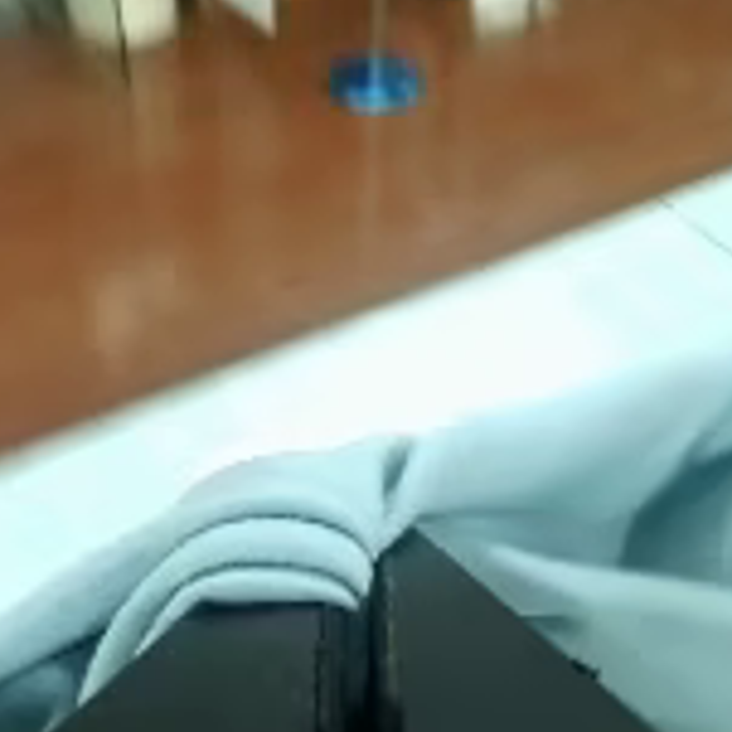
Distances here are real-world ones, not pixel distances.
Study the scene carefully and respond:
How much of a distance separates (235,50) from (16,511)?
72.2 cm

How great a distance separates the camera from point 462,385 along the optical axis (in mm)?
1000

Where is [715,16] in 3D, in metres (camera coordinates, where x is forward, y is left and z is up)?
(1.524, -0.457, 0.458)

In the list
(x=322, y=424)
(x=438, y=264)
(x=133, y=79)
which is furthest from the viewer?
(x=133, y=79)

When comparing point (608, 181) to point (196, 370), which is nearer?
point (196, 370)

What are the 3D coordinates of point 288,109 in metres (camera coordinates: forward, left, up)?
(1.309, 0.087, 0.289)

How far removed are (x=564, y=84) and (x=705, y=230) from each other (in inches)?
11.70

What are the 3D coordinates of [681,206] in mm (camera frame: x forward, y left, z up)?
(1212, -328, 167)

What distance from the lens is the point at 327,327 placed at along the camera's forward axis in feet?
3.433

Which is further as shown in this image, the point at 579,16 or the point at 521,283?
the point at 579,16

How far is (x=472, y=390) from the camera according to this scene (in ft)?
3.272

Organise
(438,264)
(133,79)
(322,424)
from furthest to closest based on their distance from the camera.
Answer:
(133,79) → (438,264) → (322,424)

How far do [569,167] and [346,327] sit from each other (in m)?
0.360

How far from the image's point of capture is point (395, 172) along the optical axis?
4.031 ft

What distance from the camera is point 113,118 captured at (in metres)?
1.277

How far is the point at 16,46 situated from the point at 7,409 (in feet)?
2.019

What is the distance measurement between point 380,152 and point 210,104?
0.207 meters

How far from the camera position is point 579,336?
1056mm

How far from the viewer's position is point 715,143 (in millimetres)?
1303

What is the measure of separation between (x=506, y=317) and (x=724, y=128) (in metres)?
0.442

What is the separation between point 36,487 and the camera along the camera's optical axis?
89.2cm

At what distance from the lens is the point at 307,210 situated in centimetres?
117.3
